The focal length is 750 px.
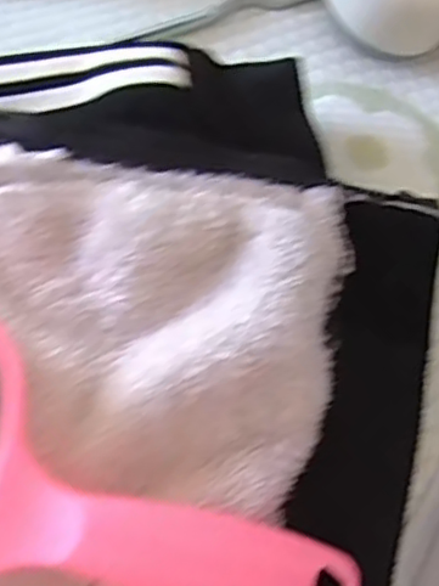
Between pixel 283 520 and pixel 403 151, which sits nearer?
pixel 283 520

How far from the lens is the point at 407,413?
299 mm

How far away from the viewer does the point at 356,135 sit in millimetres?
383

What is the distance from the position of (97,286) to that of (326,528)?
0.122 metres

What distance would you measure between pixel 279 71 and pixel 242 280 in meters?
0.130

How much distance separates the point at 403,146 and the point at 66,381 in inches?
8.43

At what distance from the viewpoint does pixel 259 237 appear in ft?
0.896

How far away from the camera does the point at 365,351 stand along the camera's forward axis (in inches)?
11.79

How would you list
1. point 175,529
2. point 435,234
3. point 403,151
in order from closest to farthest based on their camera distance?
1. point 175,529
2. point 435,234
3. point 403,151

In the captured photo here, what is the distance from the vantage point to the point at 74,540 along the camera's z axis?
234 mm

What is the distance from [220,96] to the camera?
1.075 feet

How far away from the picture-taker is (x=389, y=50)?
404 mm

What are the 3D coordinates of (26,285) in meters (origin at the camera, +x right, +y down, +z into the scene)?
(-0.072, -0.003, 0.290)

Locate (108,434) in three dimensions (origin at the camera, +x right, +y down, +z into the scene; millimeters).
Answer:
(-36, 46, 257)

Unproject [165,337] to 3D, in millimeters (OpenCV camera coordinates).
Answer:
(-19, 15, 271)

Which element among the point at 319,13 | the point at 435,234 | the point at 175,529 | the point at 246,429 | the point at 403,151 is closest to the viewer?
the point at 175,529

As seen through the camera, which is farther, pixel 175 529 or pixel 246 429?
pixel 246 429

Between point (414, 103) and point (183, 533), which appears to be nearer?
point (183, 533)

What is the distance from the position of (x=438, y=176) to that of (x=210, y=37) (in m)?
0.152

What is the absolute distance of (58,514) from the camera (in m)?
0.236

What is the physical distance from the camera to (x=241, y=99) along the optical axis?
0.331m

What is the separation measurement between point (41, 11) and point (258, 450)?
287 millimetres

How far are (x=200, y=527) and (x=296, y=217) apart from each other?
112 mm
